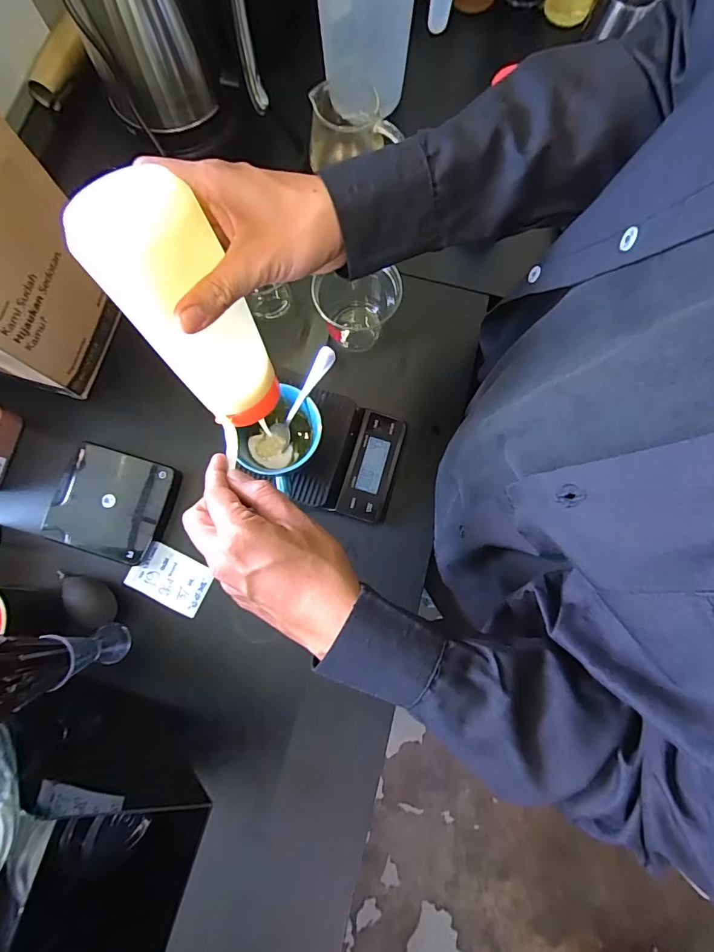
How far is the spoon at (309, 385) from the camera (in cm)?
45.4
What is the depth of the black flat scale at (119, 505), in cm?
50.8
